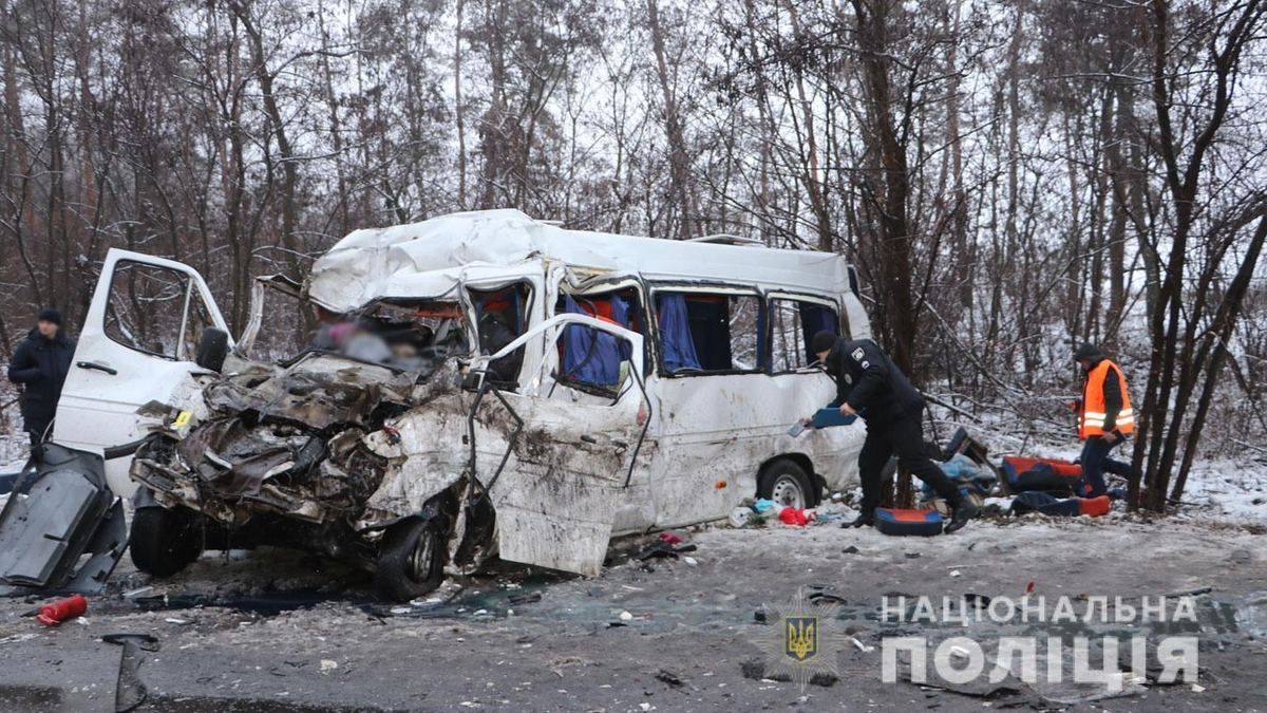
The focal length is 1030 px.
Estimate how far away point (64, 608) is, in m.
5.512
